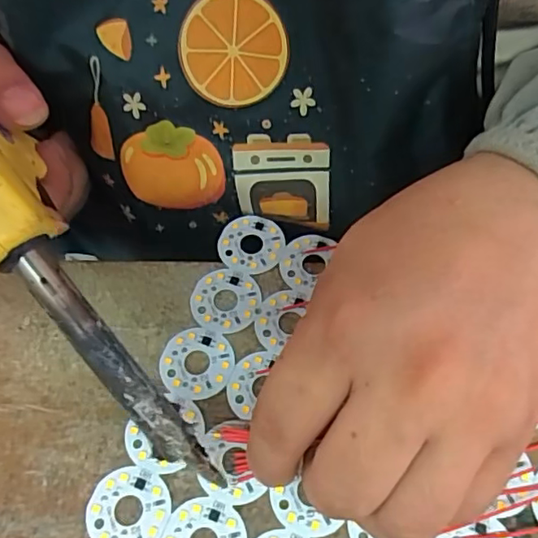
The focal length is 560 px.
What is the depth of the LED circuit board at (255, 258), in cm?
26.2
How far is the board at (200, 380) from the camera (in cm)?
23.6
